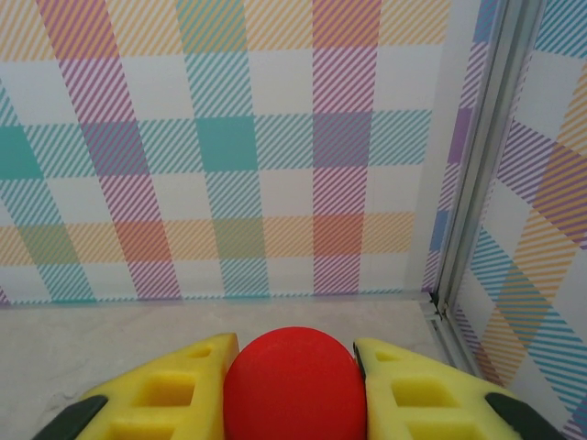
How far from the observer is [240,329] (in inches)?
24.62

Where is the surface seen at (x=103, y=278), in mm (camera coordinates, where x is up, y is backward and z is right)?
(-110, -691, -359)

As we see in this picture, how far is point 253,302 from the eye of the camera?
2.274ft

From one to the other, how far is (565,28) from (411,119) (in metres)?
0.196

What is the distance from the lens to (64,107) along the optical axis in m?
0.522

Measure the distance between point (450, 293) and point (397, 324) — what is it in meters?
0.135

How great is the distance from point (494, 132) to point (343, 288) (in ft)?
1.231

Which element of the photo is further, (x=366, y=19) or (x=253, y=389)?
(x=366, y=19)

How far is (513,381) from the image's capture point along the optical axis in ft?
1.687

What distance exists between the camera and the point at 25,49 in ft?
1.581

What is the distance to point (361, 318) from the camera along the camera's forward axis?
2.094 feet

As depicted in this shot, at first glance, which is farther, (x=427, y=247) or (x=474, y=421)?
(x=427, y=247)

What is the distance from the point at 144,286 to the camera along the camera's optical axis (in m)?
0.703

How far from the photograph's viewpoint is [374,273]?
689 mm

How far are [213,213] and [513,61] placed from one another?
19.22 inches

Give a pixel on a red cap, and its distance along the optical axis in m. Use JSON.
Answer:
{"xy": [292, 385], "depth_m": 0.068}

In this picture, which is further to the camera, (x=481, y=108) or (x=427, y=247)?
(x=427, y=247)

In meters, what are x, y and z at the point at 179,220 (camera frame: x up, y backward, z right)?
(0.001, -0.625, -0.191)
